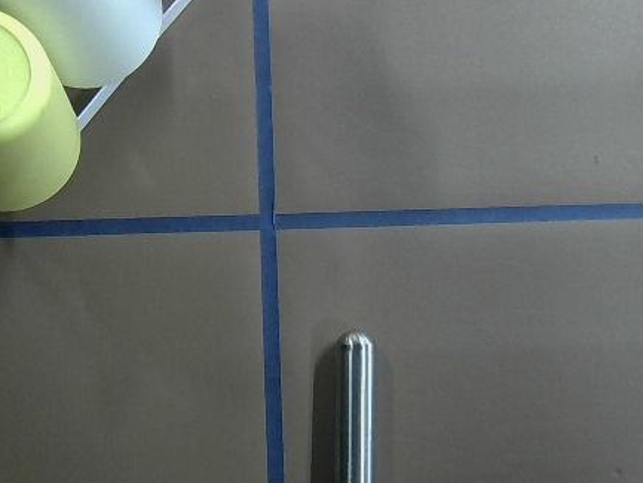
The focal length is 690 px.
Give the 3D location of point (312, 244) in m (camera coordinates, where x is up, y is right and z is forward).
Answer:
(-0.002, -0.006, 0.419)

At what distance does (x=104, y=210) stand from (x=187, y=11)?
0.133 m

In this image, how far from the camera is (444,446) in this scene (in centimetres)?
41.0

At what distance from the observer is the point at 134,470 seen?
15.52 inches

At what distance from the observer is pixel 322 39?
1.429ft

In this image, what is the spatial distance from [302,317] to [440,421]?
0.339 ft

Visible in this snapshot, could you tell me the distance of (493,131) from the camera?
0.437 m

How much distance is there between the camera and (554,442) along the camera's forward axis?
41.6cm

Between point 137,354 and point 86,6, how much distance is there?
0.656 ft

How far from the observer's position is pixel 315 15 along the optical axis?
1.434 feet

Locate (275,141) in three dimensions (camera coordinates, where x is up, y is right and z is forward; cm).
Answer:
(6.1, -2.8, 42.5)

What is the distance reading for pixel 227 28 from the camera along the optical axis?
16.99 inches

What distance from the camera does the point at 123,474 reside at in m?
0.393

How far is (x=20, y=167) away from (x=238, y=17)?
0.638 ft

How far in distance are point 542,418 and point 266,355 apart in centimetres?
17.0

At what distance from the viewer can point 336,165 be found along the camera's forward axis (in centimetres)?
42.6

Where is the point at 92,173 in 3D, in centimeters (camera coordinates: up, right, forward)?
(4.1, -13.8, 41.4)
